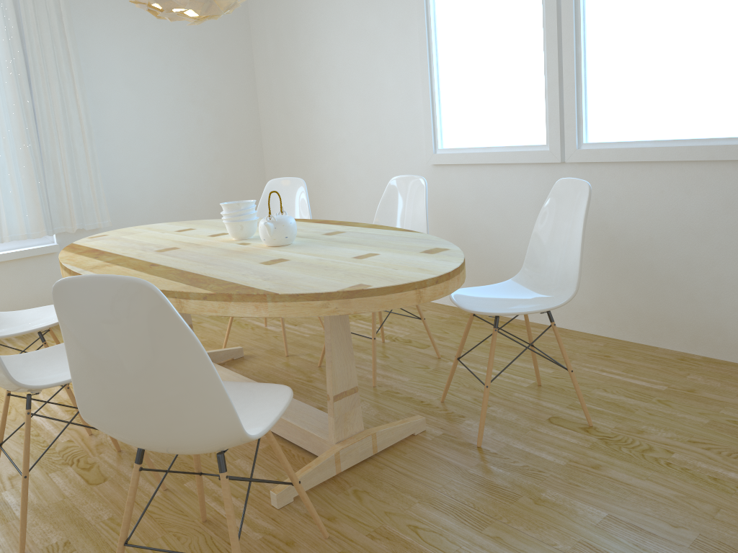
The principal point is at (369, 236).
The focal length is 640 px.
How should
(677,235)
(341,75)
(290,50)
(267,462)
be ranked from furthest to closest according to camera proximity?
(290,50)
(341,75)
(677,235)
(267,462)

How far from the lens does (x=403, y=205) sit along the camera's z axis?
3222 mm

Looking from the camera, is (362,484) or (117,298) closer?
(117,298)

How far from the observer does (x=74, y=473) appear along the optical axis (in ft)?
7.56

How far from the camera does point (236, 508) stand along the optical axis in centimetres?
201

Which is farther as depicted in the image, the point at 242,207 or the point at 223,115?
the point at 223,115

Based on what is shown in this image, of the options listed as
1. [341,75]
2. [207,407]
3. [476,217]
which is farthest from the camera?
[341,75]

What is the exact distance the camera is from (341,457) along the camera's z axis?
214 centimetres

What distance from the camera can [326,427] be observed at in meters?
2.30

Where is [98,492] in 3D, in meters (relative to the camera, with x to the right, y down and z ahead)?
(-0.92, 0.87, 2.16)

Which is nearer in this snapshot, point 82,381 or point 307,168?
point 82,381

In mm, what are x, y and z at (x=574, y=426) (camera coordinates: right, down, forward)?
(759, 706, 2363)

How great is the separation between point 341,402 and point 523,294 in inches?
33.4

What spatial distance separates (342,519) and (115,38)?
3.78 meters

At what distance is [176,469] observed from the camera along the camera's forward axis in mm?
2275

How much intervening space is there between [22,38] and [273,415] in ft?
11.7

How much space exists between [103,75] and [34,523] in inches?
127

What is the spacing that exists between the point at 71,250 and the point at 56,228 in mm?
1643

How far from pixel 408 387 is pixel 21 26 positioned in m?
3.31

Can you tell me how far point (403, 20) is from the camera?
393 cm

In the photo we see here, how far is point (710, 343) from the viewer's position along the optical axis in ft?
9.47

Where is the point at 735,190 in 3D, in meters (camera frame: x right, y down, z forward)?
(1.55, -0.19, 2.71)

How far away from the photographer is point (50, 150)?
4.16 meters
